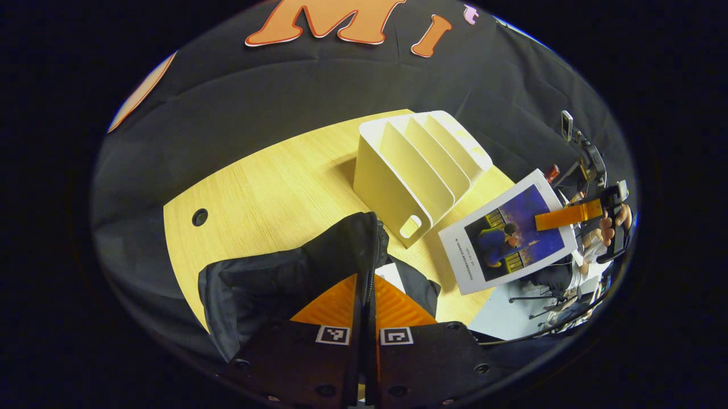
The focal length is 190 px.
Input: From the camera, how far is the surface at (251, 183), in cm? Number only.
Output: 43.9
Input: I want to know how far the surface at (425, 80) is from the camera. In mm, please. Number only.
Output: 584
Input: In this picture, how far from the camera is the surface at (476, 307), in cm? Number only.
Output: 32.9
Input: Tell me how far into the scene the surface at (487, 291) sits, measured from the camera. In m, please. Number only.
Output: 0.357
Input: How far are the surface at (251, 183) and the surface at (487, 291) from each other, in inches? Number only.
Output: 29.0
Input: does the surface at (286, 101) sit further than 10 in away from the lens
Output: yes
